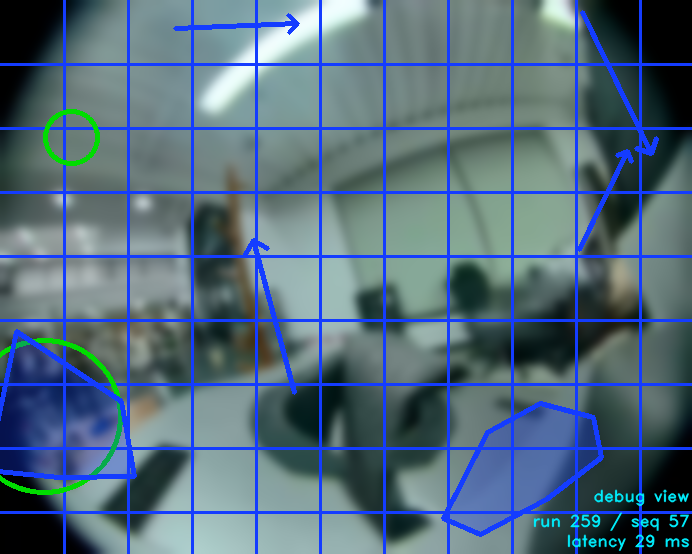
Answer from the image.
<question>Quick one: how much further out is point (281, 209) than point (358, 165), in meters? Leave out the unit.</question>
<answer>0.54</answer>
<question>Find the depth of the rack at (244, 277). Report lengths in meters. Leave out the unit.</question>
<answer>0.44</answer>
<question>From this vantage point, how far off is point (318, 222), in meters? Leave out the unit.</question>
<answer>2.30</answer>
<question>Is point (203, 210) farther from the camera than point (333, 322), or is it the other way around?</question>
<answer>point (203, 210)</answer>
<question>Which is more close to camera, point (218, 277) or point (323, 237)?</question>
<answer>point (323, 237)</answer>
